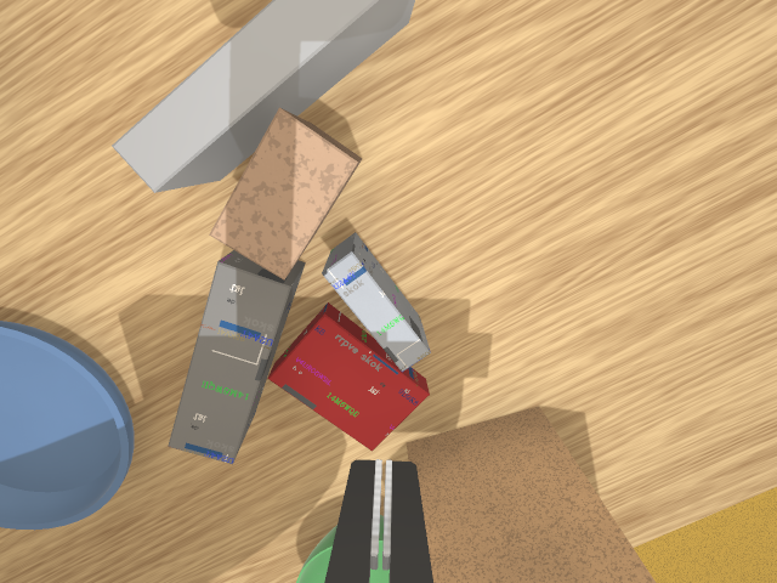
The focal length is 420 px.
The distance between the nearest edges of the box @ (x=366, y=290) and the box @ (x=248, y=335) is 1.6 centimetres.
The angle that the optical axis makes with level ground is 72 deg.
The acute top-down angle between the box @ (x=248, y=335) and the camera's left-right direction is 69 deg.
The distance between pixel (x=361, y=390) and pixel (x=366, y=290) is 7.3 centimetres.
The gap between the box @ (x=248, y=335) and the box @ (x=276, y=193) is 1.4 centimetres.
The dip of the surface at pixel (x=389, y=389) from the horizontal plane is 0 deg.
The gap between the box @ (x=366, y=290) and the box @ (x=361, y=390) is 1.1 centimetres.
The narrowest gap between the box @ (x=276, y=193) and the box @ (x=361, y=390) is 3.7 centimetres.
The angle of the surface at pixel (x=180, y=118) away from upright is 90 deg.
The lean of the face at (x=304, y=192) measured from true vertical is 90 deg.
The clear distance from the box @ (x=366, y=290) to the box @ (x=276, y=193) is 1.1 centimetres.
